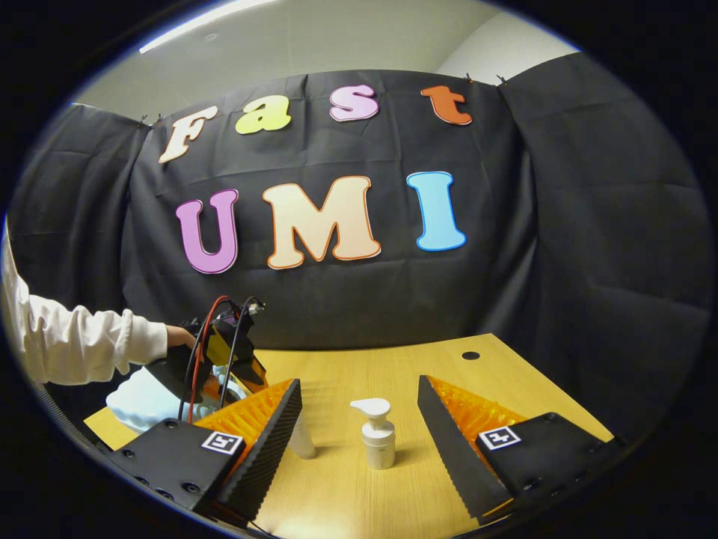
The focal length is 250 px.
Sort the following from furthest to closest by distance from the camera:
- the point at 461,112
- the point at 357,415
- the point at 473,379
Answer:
the point at 461,112 → the point at 473,379 → the point at 357,415

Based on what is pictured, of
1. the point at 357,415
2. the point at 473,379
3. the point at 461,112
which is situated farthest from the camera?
the point at 461,112

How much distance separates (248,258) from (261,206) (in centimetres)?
21.2

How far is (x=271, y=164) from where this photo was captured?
75.2 cm

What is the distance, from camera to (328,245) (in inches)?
30.32

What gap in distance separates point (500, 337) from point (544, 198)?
0.635 meters

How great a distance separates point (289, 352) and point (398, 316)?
16.86 inches

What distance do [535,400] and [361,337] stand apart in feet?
2.002

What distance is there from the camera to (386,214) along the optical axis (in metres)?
0.765

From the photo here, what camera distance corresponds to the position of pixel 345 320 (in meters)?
0.796

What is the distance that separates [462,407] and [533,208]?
3.084 feet

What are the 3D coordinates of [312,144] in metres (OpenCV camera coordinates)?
(-0.172, -0.526, 0.757)

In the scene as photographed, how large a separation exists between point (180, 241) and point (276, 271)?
1.499ft

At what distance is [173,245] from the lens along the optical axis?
0.756 metres

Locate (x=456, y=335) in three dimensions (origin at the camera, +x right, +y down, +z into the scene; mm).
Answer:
(360, 271, 795)

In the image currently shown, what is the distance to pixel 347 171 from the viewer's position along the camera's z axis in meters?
0.765

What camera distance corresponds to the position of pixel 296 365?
713mm

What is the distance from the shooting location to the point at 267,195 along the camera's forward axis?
757 mm

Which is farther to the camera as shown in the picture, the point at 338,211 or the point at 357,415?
the point at 338,211

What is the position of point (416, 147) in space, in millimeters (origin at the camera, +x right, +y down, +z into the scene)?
(212, -508, 754)

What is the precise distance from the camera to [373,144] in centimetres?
76.0

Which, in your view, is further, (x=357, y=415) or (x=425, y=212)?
(x=425, y=212)
